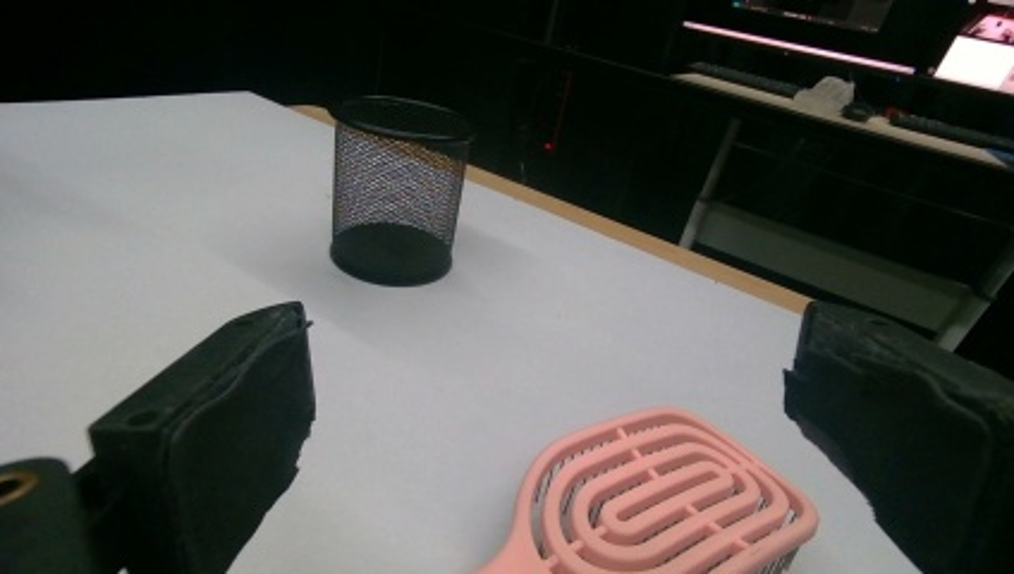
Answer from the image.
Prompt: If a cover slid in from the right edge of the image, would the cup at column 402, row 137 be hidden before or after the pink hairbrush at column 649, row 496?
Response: after

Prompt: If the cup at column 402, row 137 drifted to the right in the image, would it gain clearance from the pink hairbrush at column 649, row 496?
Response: no

